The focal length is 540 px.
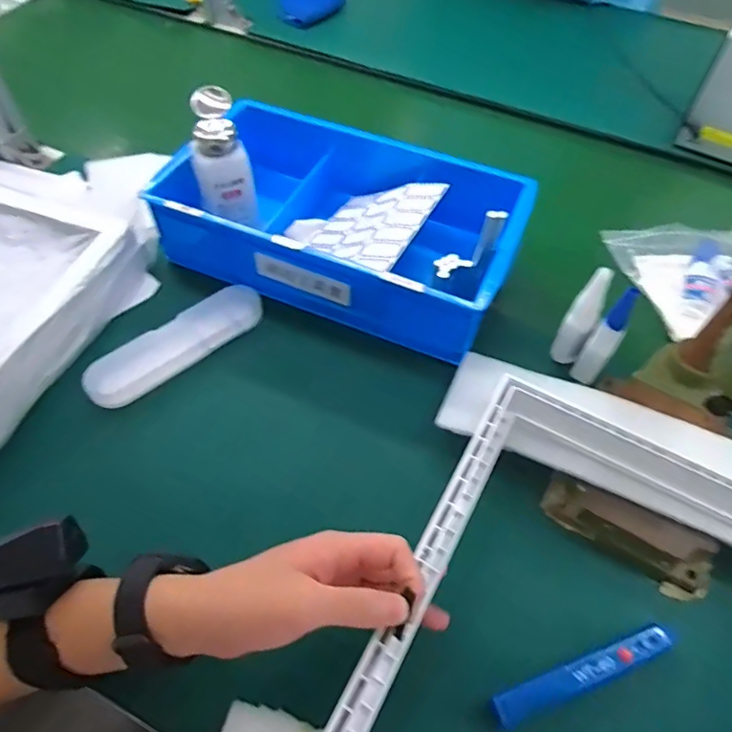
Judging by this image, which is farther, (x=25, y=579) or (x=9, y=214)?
(x=9, y=214)

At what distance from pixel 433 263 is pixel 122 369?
301 millimetres

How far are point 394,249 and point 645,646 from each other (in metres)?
0.369

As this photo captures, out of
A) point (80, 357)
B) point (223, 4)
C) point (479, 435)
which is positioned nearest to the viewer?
point (479, 435)

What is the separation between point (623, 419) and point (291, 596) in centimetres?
29.0

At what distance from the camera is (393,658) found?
1.087 feet

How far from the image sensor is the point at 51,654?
0.321m

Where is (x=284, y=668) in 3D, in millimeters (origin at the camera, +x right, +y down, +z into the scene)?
(-55, 204, 367)

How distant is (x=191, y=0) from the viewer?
2.919 feet

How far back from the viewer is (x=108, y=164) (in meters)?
0.664

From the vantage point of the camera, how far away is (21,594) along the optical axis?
316 mm

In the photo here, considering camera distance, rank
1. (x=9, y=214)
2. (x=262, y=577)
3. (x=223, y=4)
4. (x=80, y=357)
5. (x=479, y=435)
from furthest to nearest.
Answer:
(x=223, y=4) → (x=9, y=214) → (x=80, y=357) → (x=479, y=435) → (x=262, y=577)

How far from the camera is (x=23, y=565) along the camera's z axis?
12.56 inches

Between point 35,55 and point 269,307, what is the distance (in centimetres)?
97.4

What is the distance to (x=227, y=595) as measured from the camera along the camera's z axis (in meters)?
0.305

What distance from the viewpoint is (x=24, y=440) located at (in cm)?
46.4

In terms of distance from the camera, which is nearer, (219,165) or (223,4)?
(219,165)

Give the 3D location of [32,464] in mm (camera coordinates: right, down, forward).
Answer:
(-283, 84, 461)

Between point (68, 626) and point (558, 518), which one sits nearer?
point (68, 626)

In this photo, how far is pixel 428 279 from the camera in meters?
0.501

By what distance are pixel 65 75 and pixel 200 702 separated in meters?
1.279

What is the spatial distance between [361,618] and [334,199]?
0.507 metres

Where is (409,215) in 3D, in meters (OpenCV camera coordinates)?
(0.043, -0.150, 0.541)
